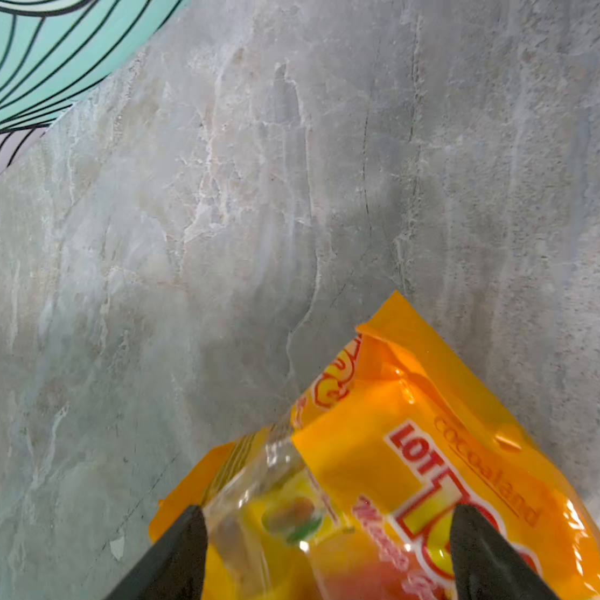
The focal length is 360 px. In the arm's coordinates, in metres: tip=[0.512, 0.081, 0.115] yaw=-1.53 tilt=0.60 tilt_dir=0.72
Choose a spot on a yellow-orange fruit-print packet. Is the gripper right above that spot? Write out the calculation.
Yellow-orange fruit-print packet: at (325, 515)
Where the gripper would land: (400, 418)
Error right in the image ≈ -0.009 m
Error up in the image ≈ -0.011 m
Image right, in the arm's axes = (cos(yaw), sin(yaw)) = (cos(-1.53), sin(-1.53)) = (0.041, -0.999)
Image up, in the arm's axes = (-sin(yaw), cos(yaw)) = (0.999, 0.041)
Move = error right × image right + error up × image up = -0.009 × (0.041, -0.999) + (-0.011) × (0.999, 0.041) = (-0.011, 0.009) m
Goal = tip + move = (0.512, 0.081) + (-0.011, 0.009) = (0.501, 0.090) m
Distance to move = √((-0.011)² + 0.009²) = 0.014 m
Lined up (within 0.02 m)? 0.014 < 0.02, so yes
